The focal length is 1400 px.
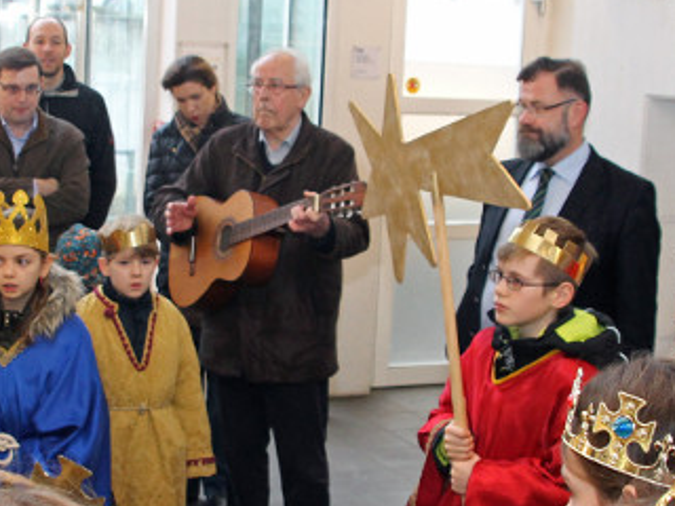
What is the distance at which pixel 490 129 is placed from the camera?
9.70 ft

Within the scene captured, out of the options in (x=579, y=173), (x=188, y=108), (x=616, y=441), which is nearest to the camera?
(x=616, y=441)

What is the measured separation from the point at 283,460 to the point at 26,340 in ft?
3.82

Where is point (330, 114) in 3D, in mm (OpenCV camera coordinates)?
(-42, -744, 7565)

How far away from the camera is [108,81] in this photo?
855cm

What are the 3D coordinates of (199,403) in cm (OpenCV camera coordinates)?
(-45, 49, 452)

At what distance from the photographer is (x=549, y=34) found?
322 inches

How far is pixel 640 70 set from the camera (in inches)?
251

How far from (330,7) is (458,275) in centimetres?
182

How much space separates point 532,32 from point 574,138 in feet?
13.2

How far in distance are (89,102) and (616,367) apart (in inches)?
184

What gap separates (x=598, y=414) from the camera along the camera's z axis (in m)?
2.10

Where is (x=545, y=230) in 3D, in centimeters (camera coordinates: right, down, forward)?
(46, -5, 316)

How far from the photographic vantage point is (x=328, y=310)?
4786mm

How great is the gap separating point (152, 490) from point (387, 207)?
1562 mm

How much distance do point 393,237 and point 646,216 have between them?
1134mm

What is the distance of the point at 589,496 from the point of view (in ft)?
6.87

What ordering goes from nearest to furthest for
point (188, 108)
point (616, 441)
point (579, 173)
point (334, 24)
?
point (616, 441) → point (579, 173) → point (188, 108) → point (334, 24)

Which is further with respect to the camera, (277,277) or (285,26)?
(285,26)

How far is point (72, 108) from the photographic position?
647 cm

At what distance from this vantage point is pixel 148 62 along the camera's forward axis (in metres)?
7.61

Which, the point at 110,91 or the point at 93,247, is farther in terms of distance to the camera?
the point at 110,91
